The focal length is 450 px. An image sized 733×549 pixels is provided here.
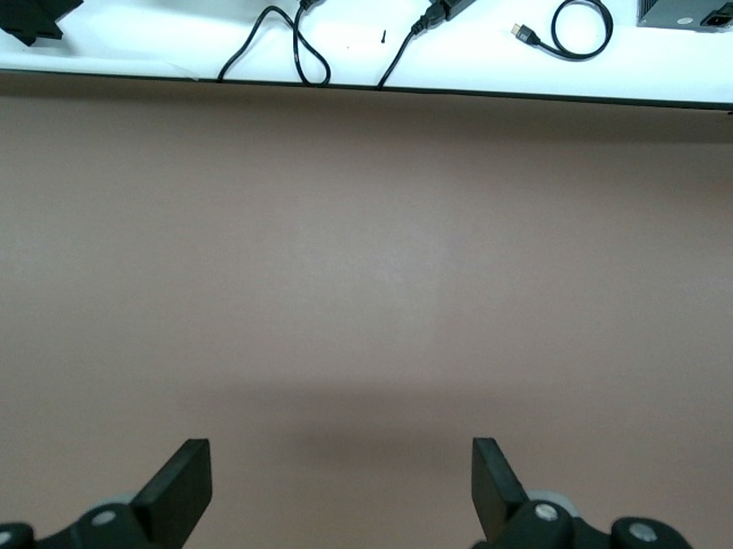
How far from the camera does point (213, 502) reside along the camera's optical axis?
55.0 centimetres

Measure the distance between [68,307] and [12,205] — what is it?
0.156 m

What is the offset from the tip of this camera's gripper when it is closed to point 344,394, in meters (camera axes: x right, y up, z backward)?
(-0.022, -0.082, -0.394)

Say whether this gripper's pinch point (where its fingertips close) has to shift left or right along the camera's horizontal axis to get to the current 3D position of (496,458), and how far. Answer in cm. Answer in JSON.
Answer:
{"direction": "right", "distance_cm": 4.8}

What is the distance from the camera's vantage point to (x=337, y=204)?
0.576m

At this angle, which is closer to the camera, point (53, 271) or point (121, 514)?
point (121, 514)

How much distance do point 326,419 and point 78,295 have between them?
359 mm

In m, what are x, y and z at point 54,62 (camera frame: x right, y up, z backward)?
(-0.426, 0.294, -0.595)

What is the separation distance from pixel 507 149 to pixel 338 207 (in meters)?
0.235

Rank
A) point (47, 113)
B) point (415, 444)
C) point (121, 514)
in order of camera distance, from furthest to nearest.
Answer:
point (47, 113), point (415, 444), point (121, 514)

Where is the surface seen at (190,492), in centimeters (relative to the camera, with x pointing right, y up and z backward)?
(-5.5, -6.5, -13.4)

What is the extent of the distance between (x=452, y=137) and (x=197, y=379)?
0.453 meters

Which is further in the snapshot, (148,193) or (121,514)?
(148,193)

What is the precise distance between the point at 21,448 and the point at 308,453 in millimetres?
365

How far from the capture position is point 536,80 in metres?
0.593

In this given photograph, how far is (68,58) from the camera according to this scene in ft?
1.953

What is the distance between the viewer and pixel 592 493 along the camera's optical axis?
54.6 centimetres

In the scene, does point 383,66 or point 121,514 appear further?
point 383,66

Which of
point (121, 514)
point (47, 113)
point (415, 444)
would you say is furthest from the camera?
point (47, 113)

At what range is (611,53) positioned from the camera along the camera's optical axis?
0.594 m

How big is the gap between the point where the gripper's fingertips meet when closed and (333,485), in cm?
43.4

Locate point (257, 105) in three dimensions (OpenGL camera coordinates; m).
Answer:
(-0.150, 0.231, -0.587)

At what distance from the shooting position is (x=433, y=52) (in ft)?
1.953

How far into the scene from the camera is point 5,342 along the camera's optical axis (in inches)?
22.34

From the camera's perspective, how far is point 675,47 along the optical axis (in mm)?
593

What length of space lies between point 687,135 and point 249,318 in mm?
620

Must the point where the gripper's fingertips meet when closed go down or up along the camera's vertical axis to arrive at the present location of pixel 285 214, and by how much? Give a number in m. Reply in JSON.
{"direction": "up", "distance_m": 0.147}
